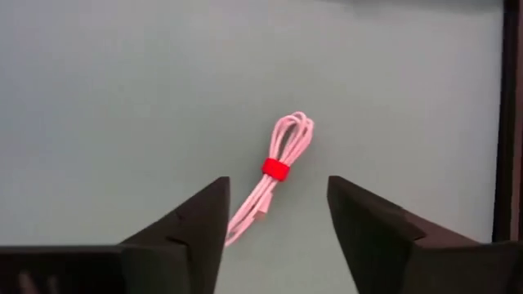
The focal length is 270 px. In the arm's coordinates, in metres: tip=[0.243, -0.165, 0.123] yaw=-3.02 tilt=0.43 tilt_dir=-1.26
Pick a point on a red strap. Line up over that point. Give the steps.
Red strap: pixel (274, 168)
Going straight down, the gripper lands at: (283, 177)
Error right in the image ≈ -0.007 m
Error up in the image ≈ 0.007 m
Image right, in the arm's axes = (cos(yaw), sin(yaw)) = (cos(-3.02), sin(-3.02)) = (-0.993, -0.121)
Image up, in the arm's axes = (-sin(yaw), cos(yaw)) = (0.121, -0.993)
Move = error right * image right + error up * image up = -0.007 * (-0.993, -0.121) + 0.007 * (0.121, -0.993) = (0.008, -0.006) m
New position = tip + move = (0.243, -0.165) + (0.008, -0.006) = (0.251, -0.171) m
Length of the move = sqrt(0.008^2 + (-0.006)^2) = 0.010 m
Lined up before the move (within 0.02 m)? 0.010 < 0.02, so yes
